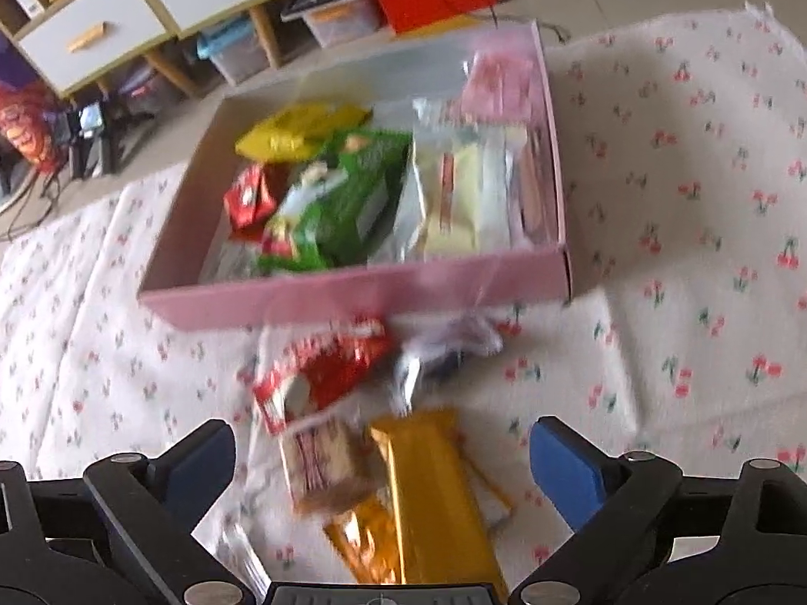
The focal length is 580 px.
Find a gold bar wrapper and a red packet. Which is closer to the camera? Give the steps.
Gold bar wrapper: at (443, 538), depth ≈ 20.9 cm
Red packet: at (319, 368), depth ≈ 27.7 cm
Compare the depths: 20.9 < 27.7
Answer: gold bar wrapper
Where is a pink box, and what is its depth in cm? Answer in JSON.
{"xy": [383, 80], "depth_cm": 40.4}
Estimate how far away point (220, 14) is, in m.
1.056
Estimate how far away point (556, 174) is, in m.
0.264
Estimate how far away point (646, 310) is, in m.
0.254
